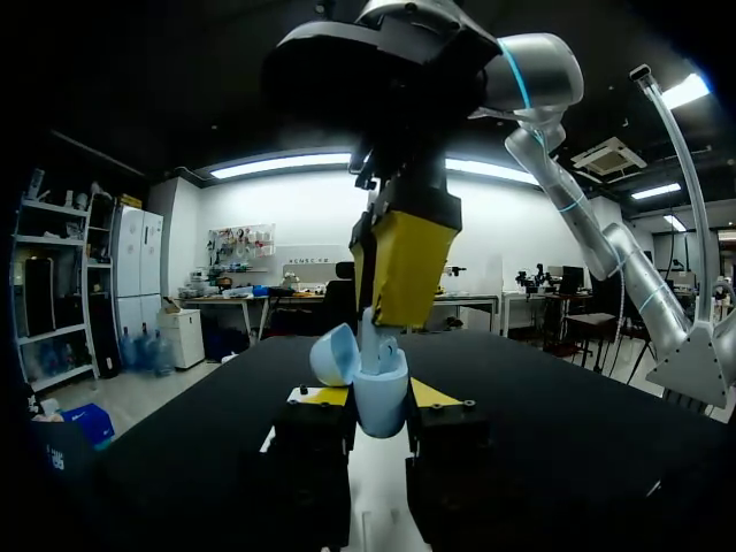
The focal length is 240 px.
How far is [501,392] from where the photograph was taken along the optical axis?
308 millimetres

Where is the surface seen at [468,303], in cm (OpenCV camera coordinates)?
(83.1, 13.4, 231.5)

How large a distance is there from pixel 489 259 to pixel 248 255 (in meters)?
3.226

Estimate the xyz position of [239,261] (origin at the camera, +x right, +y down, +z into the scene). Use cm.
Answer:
(-201.5, -38.7, 292.7)

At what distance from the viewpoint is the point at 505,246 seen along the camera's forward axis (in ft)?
10.485

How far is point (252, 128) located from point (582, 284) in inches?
222.19

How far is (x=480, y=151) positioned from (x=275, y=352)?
135.55 inches

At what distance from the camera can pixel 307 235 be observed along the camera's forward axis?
3.021 metres

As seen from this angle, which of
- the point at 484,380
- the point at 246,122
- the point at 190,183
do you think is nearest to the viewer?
the point at 484,380

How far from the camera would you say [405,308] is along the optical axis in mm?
82

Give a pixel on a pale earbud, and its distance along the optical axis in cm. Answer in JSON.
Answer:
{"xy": [375, 339], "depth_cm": 9.5}

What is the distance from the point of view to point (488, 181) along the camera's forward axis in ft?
10.589

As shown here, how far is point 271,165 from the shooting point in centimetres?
255.3

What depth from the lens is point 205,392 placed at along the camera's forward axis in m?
0.273

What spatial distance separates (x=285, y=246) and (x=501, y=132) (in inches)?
137.40

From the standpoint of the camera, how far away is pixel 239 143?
2434 millimetres

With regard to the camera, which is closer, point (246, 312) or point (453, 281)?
point (246, 312)

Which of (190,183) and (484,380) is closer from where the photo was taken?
(484,380)

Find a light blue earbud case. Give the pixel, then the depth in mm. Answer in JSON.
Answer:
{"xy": [380, 399], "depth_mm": 90}
